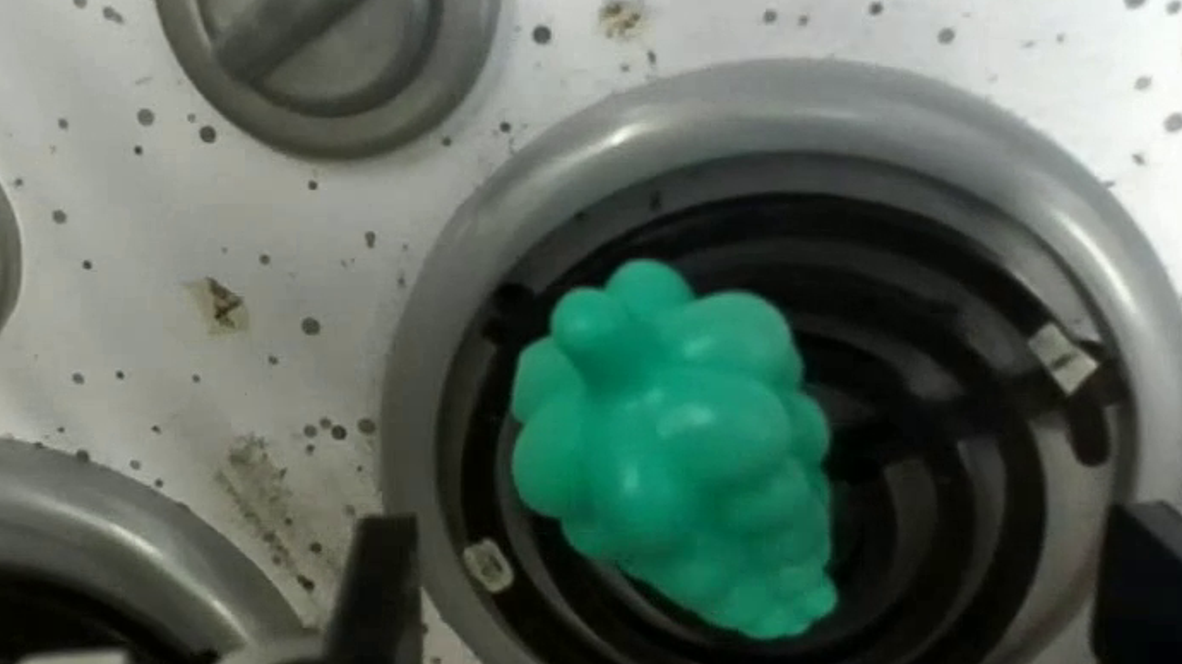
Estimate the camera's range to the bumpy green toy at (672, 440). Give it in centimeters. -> 15.3 cm
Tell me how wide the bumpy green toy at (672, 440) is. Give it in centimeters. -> 4.1 cm
